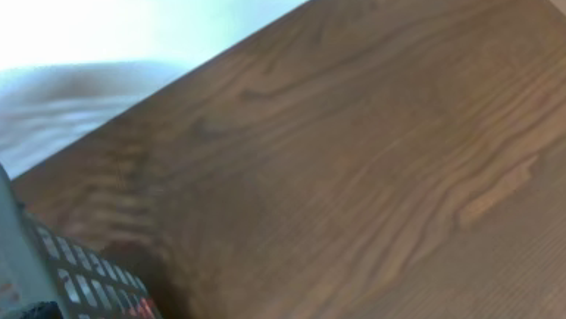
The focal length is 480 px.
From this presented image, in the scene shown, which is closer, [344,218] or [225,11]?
[344,218]

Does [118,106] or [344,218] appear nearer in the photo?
[344,218]

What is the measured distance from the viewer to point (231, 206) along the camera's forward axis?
22.00 inches

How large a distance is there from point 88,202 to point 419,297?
398 millimetres

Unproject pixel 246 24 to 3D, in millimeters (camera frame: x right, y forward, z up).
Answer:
(-44, 618, 171)

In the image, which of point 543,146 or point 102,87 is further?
point 102,87

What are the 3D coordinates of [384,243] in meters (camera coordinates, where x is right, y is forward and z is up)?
(0.111, 0.507, -0.091)

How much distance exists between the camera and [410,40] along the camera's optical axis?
590 millimetres

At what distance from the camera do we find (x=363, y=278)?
49.9 centimetres

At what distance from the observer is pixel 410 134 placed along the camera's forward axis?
54.5 cm

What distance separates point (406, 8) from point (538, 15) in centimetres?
16.7

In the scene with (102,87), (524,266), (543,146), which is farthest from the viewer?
(102,87)

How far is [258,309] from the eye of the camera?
0.511m

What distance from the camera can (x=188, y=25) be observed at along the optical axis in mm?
572

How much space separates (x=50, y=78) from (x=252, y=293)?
30.8 cm

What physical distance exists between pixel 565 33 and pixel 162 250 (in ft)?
1.799

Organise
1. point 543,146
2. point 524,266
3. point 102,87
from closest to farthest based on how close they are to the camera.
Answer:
point 524,266 → point 543,146 → point 102,87

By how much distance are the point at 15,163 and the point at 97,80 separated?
0.150 m

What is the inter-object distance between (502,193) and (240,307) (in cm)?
31.1

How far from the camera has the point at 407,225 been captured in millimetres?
509

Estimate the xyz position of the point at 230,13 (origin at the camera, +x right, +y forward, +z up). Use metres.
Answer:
(-0.061, 0.589, 0.175)

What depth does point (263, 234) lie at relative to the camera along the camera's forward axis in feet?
1.769

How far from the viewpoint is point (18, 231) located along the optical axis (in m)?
0.273
